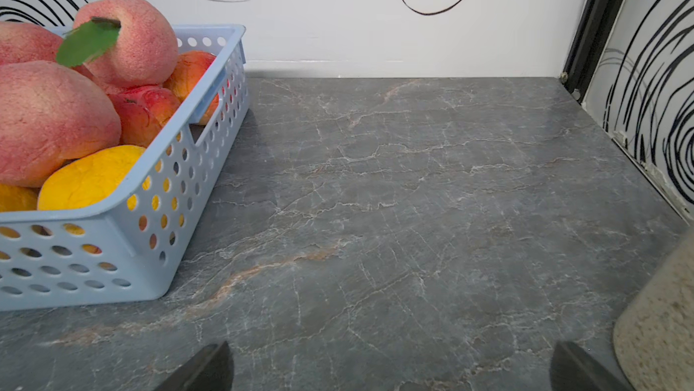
Please find the distance between the peach seen at (29, 116) and the gripper's fingertips. Answer in centimetres. Roughly is fine. Just the number.
=> 24
Which direction and how far sideways to align the fingertips with the green leaf seen at (88, 42) (centimetres)? Roughly is fine. Just the number. Count right as positive.
=> -22
The basket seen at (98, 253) sideways from the fingers: how far (centimetres)? Roughly is fine. Just the number. Positive means right.
=> -16
